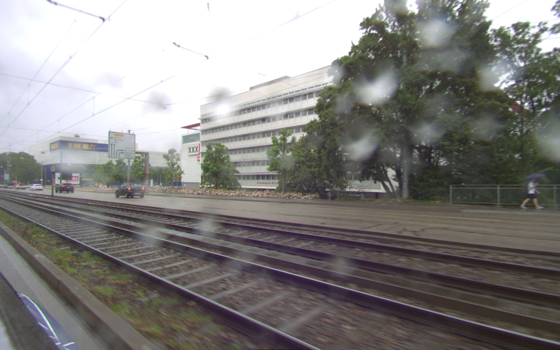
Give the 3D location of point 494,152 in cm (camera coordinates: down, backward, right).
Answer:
(-124, -1717, 1290)

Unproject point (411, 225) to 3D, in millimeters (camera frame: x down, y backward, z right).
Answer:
(1662, -9662, 4519)

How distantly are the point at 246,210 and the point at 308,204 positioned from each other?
6.93 m

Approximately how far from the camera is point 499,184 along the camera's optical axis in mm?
16845

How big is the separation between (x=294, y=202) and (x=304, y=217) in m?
10.2

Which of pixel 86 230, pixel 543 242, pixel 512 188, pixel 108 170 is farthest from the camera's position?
pixel 108 170

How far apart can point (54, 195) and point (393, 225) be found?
121 ft

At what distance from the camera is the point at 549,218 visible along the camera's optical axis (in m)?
11.5

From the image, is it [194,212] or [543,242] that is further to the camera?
[194,212]

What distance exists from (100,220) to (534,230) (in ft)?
50.3

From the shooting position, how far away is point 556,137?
685 inches

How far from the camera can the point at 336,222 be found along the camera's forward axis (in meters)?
10.6

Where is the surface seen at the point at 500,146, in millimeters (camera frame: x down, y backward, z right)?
(-1575, -17048, 13184)

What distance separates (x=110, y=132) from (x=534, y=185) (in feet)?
142

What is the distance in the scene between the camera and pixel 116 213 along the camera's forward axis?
1517 cm

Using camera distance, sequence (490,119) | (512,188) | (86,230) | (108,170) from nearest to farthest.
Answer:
1. (86,230)
2. (512,188)
3. (490,119)
4. (108,170)

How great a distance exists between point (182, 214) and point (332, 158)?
13.3m

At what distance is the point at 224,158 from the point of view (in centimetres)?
3591

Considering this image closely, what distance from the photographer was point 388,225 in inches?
384

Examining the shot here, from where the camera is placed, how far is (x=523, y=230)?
8815 mm

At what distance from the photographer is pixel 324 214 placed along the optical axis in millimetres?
13482

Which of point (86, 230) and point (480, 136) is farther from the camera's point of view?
point (480, 136)
